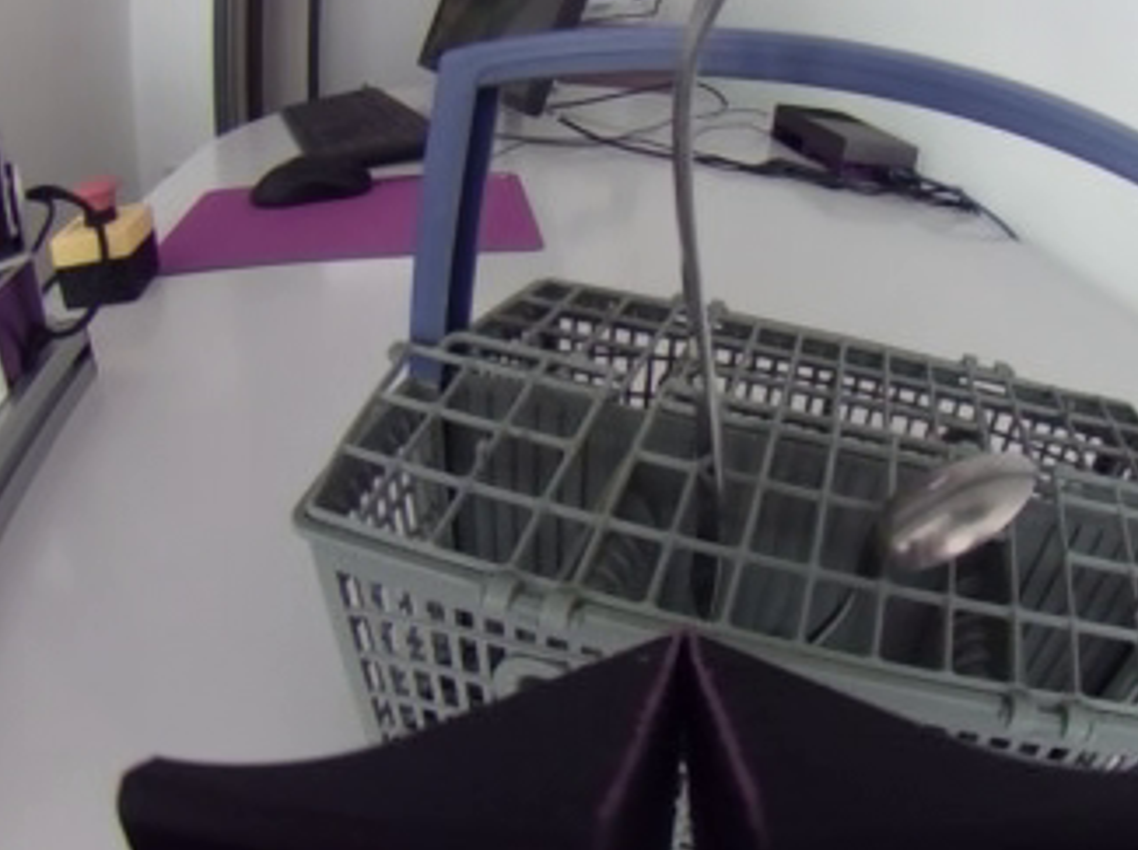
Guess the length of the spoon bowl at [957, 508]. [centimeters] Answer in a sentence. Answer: The overall length of the spoon bowl at [957, 508] works out to 3.5 cm.
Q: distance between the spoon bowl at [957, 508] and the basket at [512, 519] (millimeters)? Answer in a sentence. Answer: The vector from the spoon bowl at [957, 508] to the basket at [512, 519] has a length of 90 mm.
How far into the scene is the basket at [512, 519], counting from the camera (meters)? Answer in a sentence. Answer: The range from the camera to the basket at [512, 519] is 0.163 m.
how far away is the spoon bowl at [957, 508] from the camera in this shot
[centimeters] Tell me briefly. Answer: The depth of the spoon bowl at [957, 508] is 14.9 cm.
